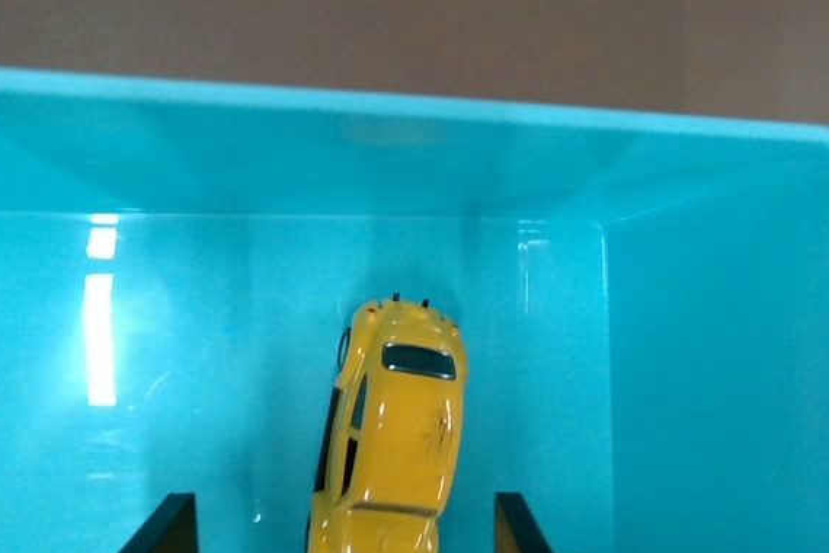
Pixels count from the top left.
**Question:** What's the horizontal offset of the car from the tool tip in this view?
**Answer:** Relative to the jaws, the side-to-side position of the car is 14 millimeters to the right.

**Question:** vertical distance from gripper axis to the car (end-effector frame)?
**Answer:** Seen from the wrist camera, the car sits off the gripper axis vertically, at 11 millimeters up.

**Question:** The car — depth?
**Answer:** The image puts the car at a depth of 182 millimeters.

